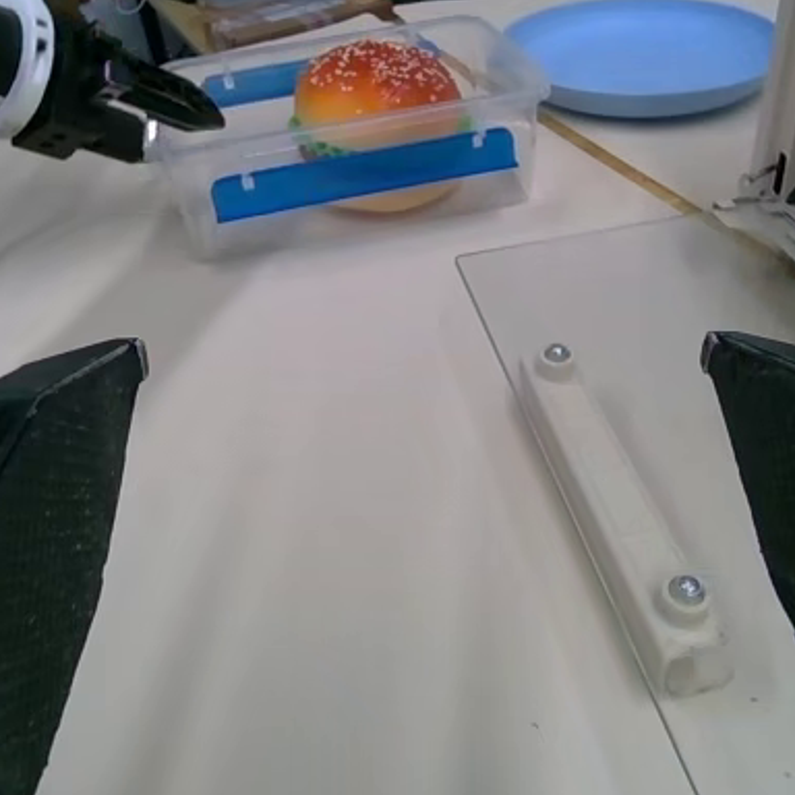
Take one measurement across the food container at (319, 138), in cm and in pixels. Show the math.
Physical size ≈ 18.1 cm
Edge pixels: (158, 163), (534, 106)
Apparent size = √((534 - 158)² + (163 - 106)²) = 380 px
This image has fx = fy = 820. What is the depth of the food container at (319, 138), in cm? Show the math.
Distance = focal length · physical size / apparent size = 820 · 18.1 / 380 = 39.1 cm
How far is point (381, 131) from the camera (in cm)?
38.3
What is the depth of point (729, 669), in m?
0.216
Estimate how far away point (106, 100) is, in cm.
37.8
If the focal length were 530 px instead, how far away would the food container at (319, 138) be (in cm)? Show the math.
Distance = focal length · physical size / apparent size = 530 · 18.1 / 380 = 25.2 cm
